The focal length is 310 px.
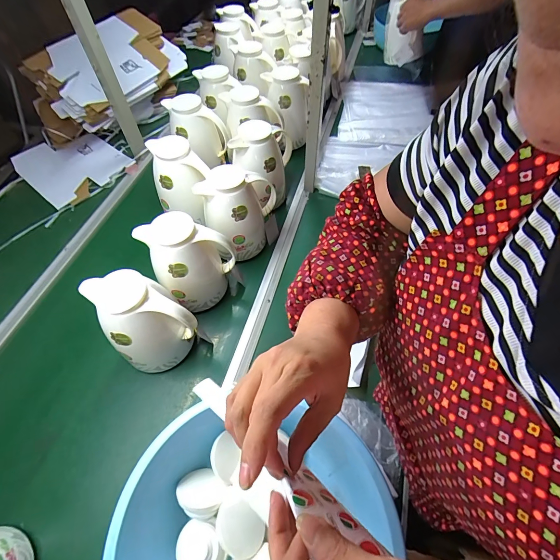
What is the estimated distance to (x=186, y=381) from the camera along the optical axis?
682mm

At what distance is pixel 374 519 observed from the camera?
482mm

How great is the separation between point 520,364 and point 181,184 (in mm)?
828

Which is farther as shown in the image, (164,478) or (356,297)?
(164,478)

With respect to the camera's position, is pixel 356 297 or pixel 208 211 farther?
pixel 208 211

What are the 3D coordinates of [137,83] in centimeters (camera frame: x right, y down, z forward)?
(-84.4, -116.7, 185.7)

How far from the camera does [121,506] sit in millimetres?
444

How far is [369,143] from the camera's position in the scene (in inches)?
50.16

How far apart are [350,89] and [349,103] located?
8.4 cm

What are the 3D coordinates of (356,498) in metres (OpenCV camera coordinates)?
(0.124, 0.354, 0.507)

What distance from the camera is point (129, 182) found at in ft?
3.895

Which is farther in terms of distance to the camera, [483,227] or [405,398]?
[405,398]

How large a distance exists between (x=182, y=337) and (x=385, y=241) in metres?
0.459

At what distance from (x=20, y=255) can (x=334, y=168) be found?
3.431 ft

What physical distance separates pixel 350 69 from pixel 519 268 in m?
1.887

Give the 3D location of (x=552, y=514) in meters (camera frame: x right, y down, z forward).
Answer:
(0.176, 0.151, 0.202)

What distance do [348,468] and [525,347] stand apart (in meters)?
0.422

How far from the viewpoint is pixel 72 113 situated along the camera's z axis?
1.194 meters

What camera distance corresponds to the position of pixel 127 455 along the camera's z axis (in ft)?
1.961

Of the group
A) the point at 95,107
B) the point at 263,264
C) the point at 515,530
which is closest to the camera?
the point at 515,530

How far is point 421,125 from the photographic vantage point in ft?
4.353

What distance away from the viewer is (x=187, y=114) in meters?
1.042

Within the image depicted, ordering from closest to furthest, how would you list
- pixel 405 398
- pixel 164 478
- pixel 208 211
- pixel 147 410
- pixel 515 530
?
1. pixel 515 530
2. pixel 405 398
3. pixel 164 478
4. pixel 147 410
5. pixel 208 211
